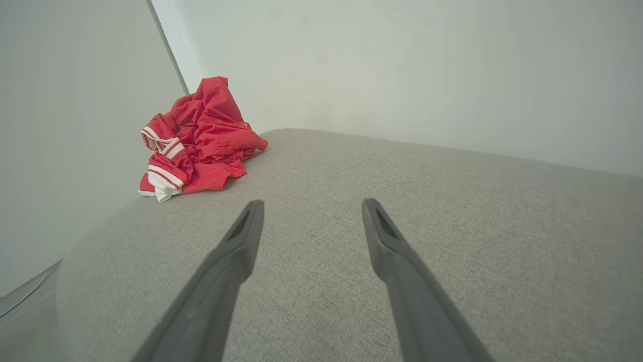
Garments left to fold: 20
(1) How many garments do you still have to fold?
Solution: I still have 20 garments to fold.
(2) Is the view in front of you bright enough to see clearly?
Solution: Yes, the scene is bright enough to see clearly, though it looks slightly washed out.
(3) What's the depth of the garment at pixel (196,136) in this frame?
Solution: about 41.6 cm
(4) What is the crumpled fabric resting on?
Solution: The crumpled fabric is resting on a grey surface, near its far edge.
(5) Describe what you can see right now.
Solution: I see a crumpled red piece of cloth with white stripes on a grey surface with pale walls around it, and my two dark gripper fingers in the foreground.
